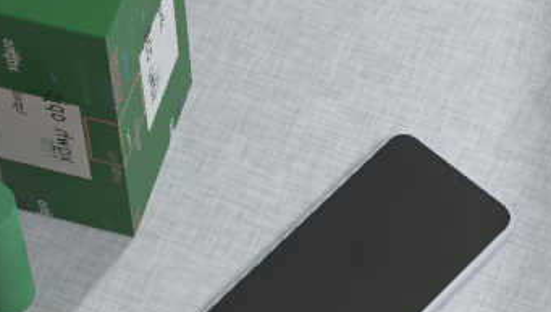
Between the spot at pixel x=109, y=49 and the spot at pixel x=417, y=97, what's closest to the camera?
spot at pixel x=109, y=49
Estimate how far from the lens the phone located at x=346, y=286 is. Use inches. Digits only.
39.2
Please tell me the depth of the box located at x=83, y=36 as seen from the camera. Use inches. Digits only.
34.8
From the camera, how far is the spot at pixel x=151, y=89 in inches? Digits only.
38.6
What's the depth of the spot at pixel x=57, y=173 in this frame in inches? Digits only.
38.9
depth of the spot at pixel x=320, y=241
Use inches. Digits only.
39.7
